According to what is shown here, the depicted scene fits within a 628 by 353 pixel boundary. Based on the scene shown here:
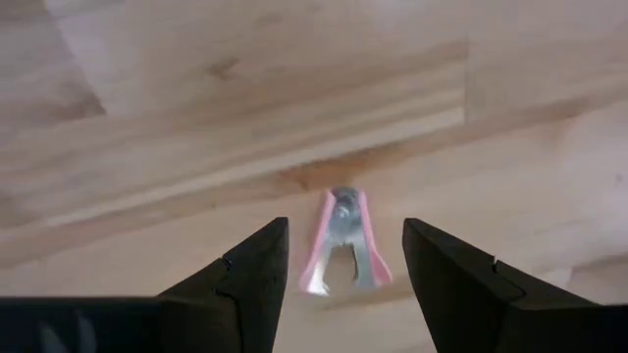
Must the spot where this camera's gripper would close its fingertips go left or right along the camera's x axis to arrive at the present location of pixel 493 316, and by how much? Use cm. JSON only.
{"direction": "right", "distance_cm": 2.2}

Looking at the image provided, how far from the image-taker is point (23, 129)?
133 mm

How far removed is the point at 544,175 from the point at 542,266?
0.331 feet

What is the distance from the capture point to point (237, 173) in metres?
0.16

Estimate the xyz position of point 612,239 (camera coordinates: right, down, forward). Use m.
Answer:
(0.250, 0.050, 0.265)

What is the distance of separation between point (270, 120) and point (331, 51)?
0.04m

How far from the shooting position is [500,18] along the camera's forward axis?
150 mm

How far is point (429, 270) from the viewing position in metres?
0.08

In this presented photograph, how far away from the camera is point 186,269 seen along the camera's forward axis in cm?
19.0

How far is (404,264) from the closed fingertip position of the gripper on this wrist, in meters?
0.14

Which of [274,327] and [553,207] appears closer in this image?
[274,327]

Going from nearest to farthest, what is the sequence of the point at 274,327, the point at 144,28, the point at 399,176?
the point at 274,327 < the point at 144,28 < the point at 399,176

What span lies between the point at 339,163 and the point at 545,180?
0.487ft

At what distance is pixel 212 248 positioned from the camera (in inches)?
7.31

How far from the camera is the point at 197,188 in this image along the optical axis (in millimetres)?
164

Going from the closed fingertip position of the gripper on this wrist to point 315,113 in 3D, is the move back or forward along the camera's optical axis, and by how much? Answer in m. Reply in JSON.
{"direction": "forward", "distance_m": 0.046}

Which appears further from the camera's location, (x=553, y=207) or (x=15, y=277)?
(x=553, y=207)

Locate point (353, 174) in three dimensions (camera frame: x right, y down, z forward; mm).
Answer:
(21, -3, 179)

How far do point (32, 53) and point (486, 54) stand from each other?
0.20m

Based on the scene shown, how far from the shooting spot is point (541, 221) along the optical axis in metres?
0.23

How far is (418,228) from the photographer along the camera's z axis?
0.09 metres

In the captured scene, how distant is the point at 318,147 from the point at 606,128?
188 millimetres

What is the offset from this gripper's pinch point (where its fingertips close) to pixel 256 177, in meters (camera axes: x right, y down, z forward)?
(-0.042, -0.020, 0.058)

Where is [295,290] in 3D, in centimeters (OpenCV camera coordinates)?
(-1.4, 7.6, 21.8)

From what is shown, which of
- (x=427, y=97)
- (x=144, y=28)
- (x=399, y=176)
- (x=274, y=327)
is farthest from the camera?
(x=399, y=176)

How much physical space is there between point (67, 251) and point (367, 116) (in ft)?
0.57

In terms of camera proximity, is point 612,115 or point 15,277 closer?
point 15,277
